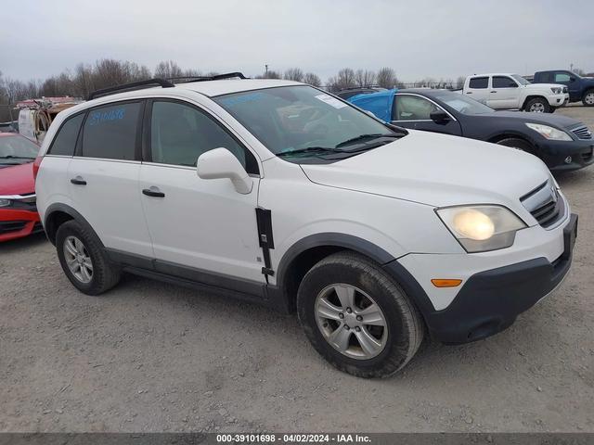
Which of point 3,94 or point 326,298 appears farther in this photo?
point 3,94

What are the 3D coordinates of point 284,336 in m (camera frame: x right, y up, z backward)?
(-0.09, -0.84, -3.43)

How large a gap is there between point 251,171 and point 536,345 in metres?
2.16

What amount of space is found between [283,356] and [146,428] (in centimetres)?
97

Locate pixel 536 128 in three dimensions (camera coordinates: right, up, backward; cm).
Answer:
(343, 135, -670)

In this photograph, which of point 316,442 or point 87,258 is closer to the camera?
point 316,442

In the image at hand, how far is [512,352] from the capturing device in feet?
9.81

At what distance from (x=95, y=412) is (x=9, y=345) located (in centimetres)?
138

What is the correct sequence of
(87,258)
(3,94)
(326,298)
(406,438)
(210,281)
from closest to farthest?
(406,438) → (326,298) → (210,281) → (87,258) → (3,94)

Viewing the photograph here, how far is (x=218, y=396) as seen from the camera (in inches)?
112

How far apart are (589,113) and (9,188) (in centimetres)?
2061

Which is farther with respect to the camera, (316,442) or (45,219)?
(45,219)

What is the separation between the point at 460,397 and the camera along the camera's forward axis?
2652mm

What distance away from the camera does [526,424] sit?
2.40 m

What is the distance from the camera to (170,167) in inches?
134

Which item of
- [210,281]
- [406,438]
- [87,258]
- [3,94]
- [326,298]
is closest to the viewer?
[406,438]

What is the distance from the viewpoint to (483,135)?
23.0 feet

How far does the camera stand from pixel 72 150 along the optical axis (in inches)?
167

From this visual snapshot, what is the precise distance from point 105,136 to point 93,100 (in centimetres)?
53

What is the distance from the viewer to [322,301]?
9.31 feet

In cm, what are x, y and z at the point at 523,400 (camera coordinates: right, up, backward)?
(124, -98, -256)

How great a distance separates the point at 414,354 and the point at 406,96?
6.01 m

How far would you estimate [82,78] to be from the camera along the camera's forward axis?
205 feet
